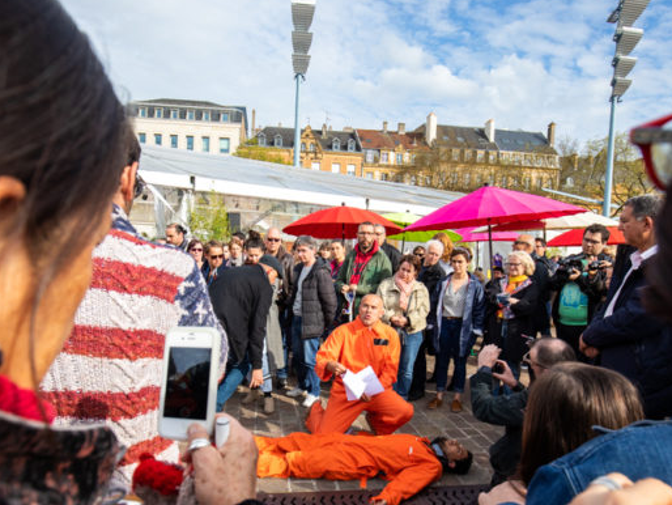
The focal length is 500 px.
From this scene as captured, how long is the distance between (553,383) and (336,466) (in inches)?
115

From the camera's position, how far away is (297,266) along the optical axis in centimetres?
715

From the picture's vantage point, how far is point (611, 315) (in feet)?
12.5

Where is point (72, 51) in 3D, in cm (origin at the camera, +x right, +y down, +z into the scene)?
(-35, -27, 67)

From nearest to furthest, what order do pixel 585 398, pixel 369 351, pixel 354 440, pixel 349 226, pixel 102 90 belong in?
pixel 102 90 → pixel 585 398 → pixel 354 440 → pixel 369 351 → pixel 349 226

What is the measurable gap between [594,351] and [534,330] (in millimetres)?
1825

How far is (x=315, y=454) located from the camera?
14.1 ft

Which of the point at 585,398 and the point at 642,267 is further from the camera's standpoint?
the point at 642,267

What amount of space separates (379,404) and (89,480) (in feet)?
14.9

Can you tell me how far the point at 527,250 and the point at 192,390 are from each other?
6826 mm

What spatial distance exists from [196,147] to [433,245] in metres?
61.4

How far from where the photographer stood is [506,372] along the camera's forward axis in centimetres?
371

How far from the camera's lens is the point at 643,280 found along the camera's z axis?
371cm

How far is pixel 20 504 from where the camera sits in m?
0.56

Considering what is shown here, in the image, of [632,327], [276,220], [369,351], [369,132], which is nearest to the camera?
[632,327]

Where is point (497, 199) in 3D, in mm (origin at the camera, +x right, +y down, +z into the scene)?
(2069, -673, 6598)

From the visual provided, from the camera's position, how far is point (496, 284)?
657 cm

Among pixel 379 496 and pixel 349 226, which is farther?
pixel 349 226

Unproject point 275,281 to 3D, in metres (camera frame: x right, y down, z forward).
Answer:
(-0.86, 0.42, 6.94)

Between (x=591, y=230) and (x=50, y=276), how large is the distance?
6865 millimetres

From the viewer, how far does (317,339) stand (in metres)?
6.46

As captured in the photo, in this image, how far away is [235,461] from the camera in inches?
41.8

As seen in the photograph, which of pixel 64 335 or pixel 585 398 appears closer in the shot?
pixel 64 335
